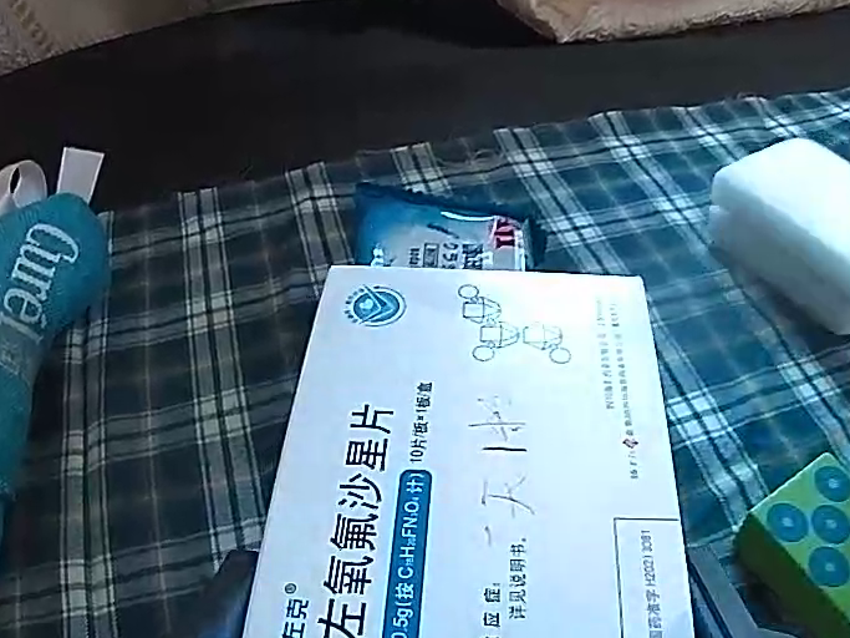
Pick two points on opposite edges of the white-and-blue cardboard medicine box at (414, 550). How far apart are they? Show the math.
Actual size ~ 6.2 cm
Edge pixels: (261, 547), (684, 558)
Size in the image = sqrt((684 - 261)**2 + (558 - 547)**2) = 423 px
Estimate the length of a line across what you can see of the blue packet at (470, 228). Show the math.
Actual size ~ 5.0 cm
Edge pixels: (355, 223), (537, 231)
Size in the image = sqrt((537 - 355)**2 + (231 - 223)**2) = 182 px
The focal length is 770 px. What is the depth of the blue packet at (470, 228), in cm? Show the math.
Distance from the camera = focal length * actual size / size in the image = 770 * 5.0 / 182 = 21.2 cm
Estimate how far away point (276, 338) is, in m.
0.207
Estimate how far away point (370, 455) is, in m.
0.119
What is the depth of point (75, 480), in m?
0.173
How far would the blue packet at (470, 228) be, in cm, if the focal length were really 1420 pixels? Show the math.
Distance from the camera = focal length * actual size / size in the image = 1420 * 5.0 / 182 = 39.0 cm
